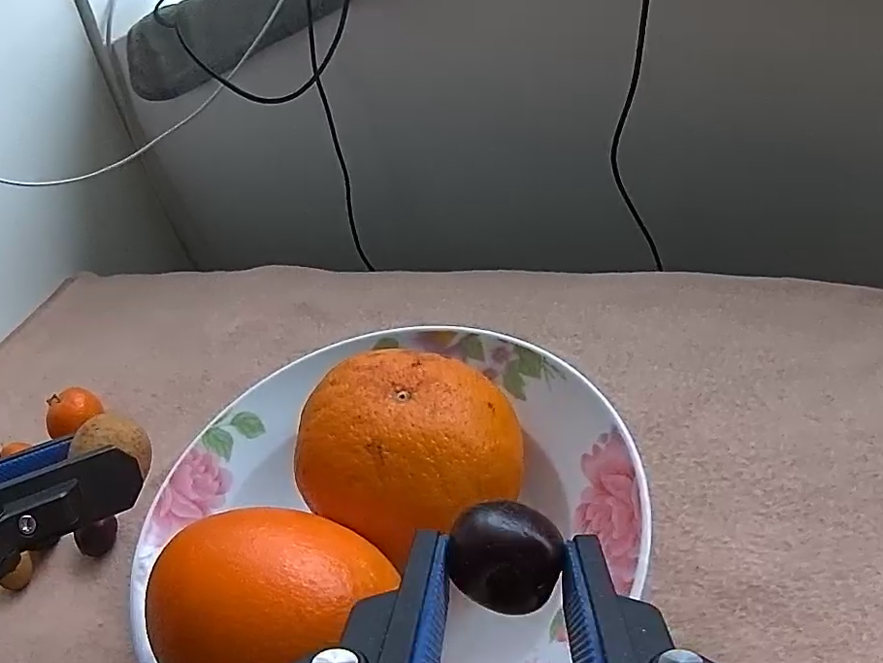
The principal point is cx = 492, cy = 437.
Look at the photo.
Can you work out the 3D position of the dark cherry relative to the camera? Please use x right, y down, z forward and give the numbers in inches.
(0.1, 1.3, 4.4)
